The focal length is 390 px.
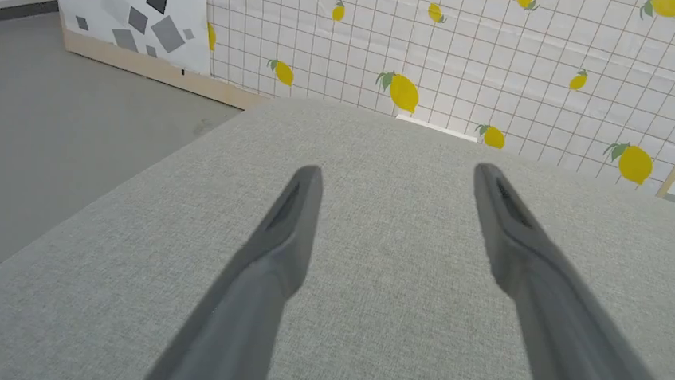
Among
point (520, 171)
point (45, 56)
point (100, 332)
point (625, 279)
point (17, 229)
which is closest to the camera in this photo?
point (100, 332)

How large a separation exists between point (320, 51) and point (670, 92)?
0.819m

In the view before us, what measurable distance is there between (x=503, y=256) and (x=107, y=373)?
22.0cm

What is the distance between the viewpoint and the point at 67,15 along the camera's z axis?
1.253 meters

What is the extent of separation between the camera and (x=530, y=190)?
0.389m

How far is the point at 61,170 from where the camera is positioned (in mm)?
947

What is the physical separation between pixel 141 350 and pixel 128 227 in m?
0.100

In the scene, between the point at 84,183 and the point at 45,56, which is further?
the point at 45,56

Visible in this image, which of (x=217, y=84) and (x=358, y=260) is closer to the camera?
(x=358, y=260)

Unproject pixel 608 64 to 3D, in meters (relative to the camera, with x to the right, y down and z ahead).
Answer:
(0.587, -0.271, 0.761)

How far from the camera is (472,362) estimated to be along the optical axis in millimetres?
240

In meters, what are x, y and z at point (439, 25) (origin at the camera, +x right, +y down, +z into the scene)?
(0.233, -0.382, 0.853)

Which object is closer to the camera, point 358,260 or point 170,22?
point 358,260

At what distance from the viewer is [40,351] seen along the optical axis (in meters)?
0.229

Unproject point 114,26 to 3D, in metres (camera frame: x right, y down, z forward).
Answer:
(-0.672, -0.495, 1.210)

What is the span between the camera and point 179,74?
1.213 meters

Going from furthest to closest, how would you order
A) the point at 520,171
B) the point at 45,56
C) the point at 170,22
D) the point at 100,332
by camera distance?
1. the point at 45,56
2. the point at 170,22
3. the point at 520,171
4. the point at 100,332

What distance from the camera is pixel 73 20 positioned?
1.263 metres

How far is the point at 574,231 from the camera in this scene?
0.338m

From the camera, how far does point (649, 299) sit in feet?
0.915

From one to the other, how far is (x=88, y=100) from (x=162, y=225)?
3.536 ft

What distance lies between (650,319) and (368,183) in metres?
0.248

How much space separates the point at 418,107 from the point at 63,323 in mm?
871
